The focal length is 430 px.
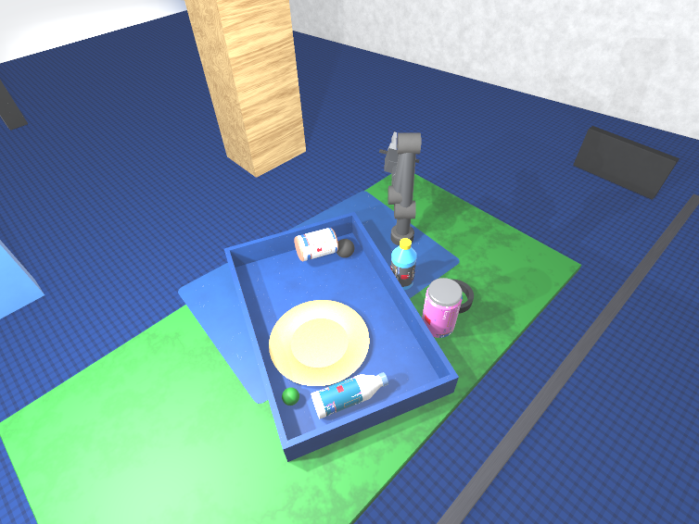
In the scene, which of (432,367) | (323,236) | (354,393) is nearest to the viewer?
(354,393)

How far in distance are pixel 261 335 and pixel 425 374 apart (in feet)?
1.392

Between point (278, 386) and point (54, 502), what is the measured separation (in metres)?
0.485

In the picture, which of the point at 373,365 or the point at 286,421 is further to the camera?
the point at 373,365

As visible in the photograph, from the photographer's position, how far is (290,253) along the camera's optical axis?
1.312m

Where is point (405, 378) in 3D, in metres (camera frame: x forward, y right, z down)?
(1.025, 0.133, 0.277)

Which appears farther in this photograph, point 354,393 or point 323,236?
point 323,236

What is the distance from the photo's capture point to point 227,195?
257.0 centimetres

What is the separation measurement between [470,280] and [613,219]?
1.598 meters

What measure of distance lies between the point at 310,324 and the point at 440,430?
79.7cm

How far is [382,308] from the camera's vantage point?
3.818 feet

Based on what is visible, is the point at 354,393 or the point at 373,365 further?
the point at 373,365

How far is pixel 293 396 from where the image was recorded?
3.158 feet

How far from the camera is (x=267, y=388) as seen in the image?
0.939 metres

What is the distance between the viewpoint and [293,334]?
3.642 feet

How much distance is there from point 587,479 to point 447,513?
123.8 centimetres

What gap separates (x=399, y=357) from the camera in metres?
1.062

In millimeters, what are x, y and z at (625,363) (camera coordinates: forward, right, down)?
(1769, 1136, 419)

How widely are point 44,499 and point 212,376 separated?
0.387 m

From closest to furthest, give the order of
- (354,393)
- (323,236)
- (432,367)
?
(354,393)
(432,367)
(323,236)

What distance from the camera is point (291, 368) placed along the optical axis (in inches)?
40.87

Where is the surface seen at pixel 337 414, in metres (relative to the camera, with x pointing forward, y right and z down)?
(0.969, -0.026, 0.343)

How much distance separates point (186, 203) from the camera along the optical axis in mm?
2532
